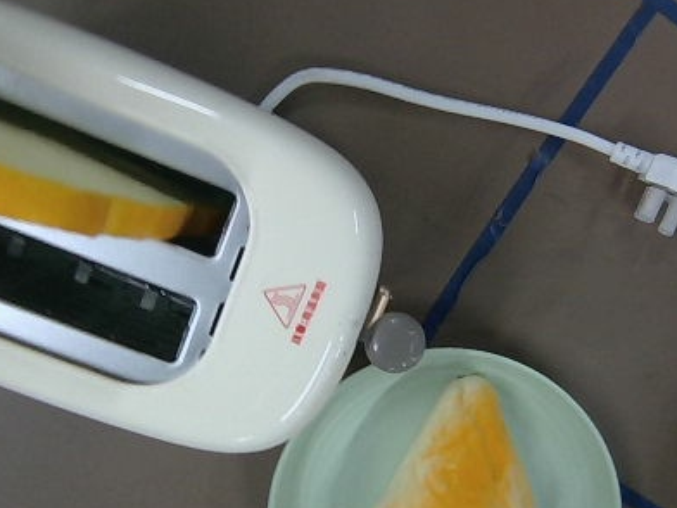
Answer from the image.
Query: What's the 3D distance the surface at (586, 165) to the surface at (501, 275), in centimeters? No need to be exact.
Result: roughly 8 cm
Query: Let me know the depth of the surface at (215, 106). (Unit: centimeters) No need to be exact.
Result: 29 cm, roughly.
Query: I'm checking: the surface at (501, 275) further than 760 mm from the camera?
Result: No
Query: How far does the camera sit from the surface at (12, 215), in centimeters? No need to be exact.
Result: Somewhere near 23 cm.
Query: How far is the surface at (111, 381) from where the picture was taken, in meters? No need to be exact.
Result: The surface at (111, 381) sits about 0.30 m away.
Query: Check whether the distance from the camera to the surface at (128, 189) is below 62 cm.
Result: Yes
